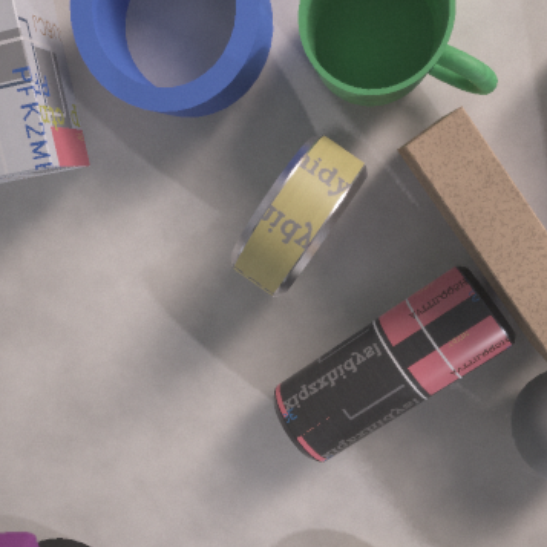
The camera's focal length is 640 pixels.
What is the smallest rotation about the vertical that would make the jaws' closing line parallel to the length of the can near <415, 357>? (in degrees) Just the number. 37
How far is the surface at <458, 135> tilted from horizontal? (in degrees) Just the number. 0
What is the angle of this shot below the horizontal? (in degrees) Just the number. 77
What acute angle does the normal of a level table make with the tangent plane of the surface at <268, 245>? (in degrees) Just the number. 70
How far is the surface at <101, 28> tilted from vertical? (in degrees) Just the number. 1
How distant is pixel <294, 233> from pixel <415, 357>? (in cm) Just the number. 9.7
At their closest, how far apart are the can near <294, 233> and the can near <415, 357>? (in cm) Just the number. 4.5
